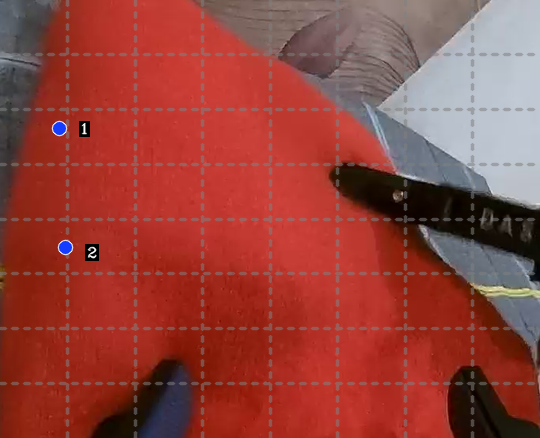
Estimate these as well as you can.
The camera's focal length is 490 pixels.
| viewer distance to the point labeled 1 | 5.0 inches |
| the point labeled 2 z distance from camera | 4.4 inches |
